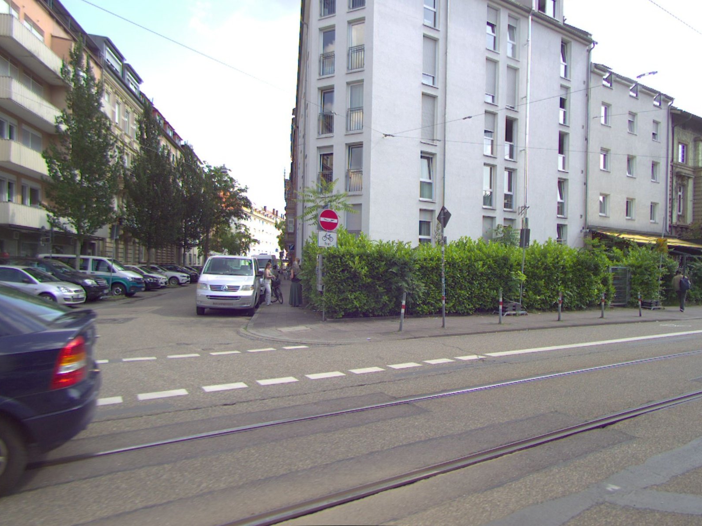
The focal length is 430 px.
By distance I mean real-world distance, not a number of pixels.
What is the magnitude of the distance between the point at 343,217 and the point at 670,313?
13728mm

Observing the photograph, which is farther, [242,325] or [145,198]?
[145,198]

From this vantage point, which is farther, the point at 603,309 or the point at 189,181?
the point at 189,181

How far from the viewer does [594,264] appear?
18022 mm

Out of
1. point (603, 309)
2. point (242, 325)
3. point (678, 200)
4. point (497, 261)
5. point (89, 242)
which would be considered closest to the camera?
point (242, 325)

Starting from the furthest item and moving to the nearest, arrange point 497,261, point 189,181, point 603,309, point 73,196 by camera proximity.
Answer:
point 189,181, point 73,196, point 603,309, point 497,261

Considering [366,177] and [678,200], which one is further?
[678,200]

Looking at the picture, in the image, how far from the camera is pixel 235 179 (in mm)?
54336

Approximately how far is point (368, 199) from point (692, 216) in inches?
1218

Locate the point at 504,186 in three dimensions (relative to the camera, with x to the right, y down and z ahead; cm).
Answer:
(971, -463, 2737)

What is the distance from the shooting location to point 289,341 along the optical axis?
861cm

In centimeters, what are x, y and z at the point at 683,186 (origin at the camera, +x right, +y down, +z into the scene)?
(2660, -591, 3480)

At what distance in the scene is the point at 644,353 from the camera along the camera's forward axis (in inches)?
302

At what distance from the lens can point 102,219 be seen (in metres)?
20.0

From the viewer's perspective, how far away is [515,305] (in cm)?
1472

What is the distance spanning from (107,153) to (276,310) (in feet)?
42.3

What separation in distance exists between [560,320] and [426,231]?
9555 millimetres

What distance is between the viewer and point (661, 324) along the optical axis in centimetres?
1248

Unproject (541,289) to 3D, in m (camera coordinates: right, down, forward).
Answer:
(7.20, 0.97, 16.34)

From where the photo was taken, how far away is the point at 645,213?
31.5 m

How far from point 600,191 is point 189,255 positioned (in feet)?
177

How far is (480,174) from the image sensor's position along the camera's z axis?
75.5 feet

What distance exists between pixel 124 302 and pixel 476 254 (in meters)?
12.9
